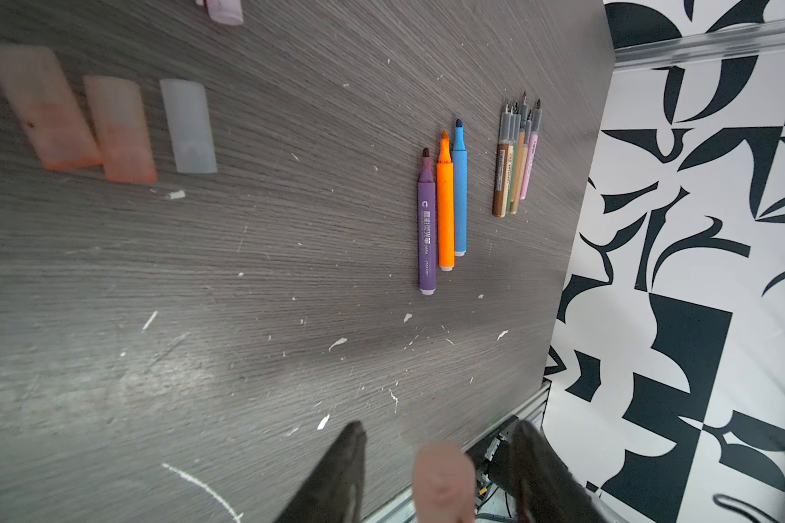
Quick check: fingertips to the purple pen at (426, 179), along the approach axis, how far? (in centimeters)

20.6 cm

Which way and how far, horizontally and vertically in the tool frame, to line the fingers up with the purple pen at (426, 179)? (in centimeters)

left: 0.5 cm, then up: 2.9 cm

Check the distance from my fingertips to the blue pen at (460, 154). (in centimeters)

24.7 cm

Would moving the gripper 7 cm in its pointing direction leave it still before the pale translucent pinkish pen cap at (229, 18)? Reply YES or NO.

YES

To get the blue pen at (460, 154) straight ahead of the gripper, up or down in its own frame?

up

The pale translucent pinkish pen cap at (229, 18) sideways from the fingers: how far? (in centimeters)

left: 9.3 cm

